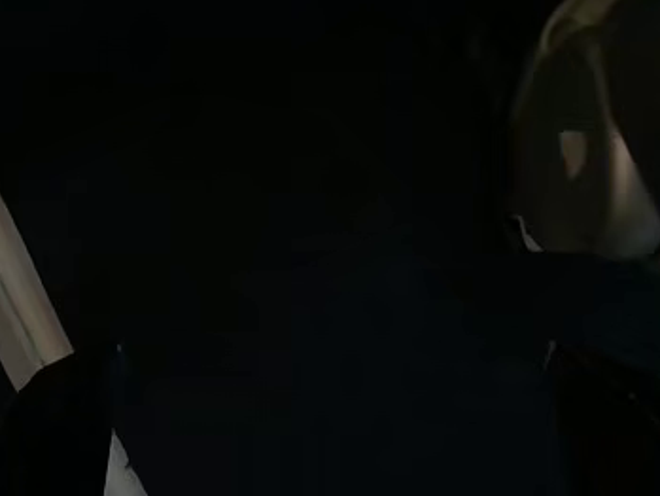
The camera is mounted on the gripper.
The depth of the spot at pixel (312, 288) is 56.1 centimeters.
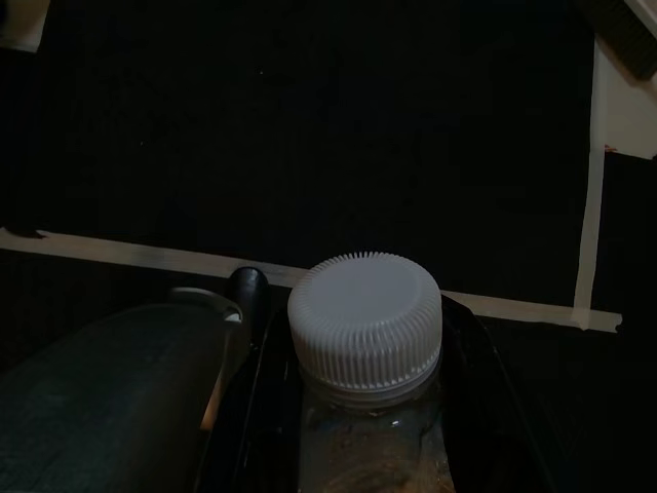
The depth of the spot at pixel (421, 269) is 7.9 centimeters.
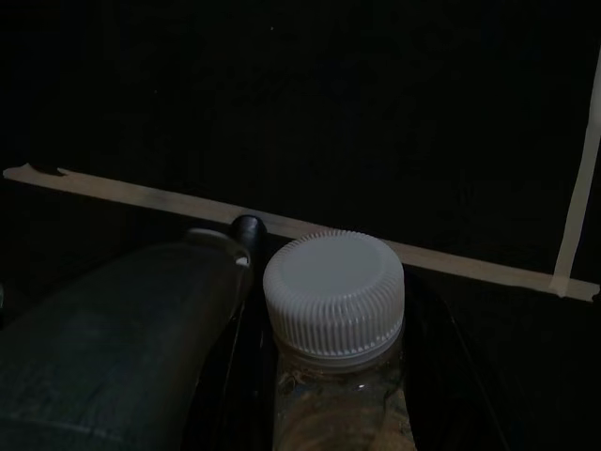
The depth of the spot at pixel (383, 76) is 62.0 centimeters.
